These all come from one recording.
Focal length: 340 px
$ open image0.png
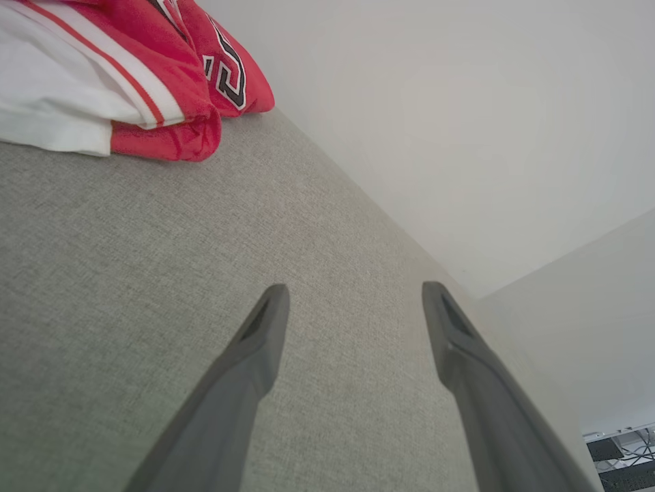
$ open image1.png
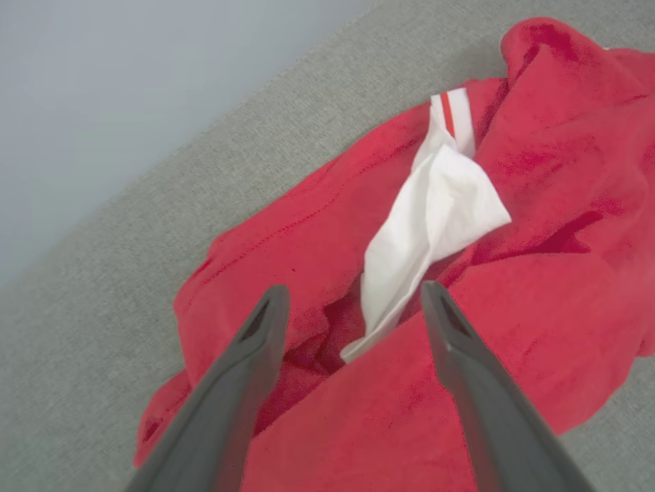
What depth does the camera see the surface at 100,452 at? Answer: ~7.8 inches
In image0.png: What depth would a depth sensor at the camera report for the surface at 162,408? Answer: ~5.7 inches
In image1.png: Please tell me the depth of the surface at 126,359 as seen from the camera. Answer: ~8.2 inches
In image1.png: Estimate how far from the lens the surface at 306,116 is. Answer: ~8.8 inches
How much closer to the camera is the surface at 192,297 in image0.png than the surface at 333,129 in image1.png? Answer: 1.8 inches
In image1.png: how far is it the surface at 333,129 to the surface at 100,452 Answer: ~9.3 inches
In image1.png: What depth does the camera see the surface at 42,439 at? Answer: ~8.1 inches
